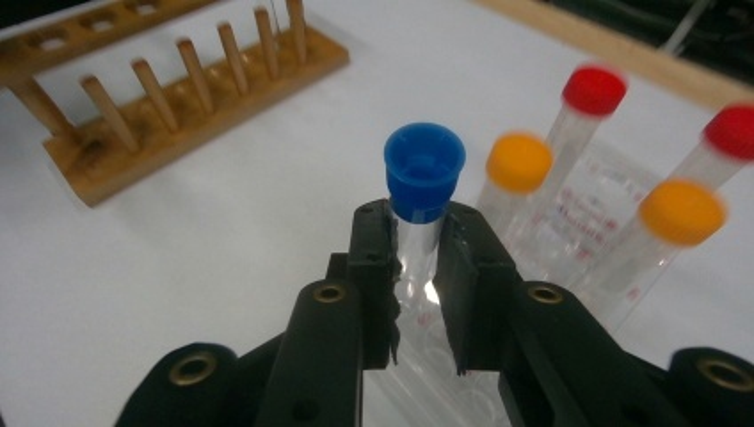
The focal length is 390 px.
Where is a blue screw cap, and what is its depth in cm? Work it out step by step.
Position in the image: (425, 153)
Edges: (386, 173), (457, 173)
Apparent span = 457 - 386 = 71 px
Real span ~ 1.2 cm
Distance = focal length * real span / apparent span = 390 * 1.2 / 71 = 6.6 cm
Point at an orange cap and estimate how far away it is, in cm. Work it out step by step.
Position in the image: (681, 209)
Edges: (660, 238), (705, 187)
Apparent span = sqrt((705 - 660)**2 + (238 - 187)**2) = 68 px
Real span ~ 2.2 cm
Distance = focal length * real span / apparent span = 390 * 2.2 / 68 = 12.6 cm
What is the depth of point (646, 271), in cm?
14.1
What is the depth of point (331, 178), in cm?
28.0
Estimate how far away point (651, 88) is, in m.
0.348
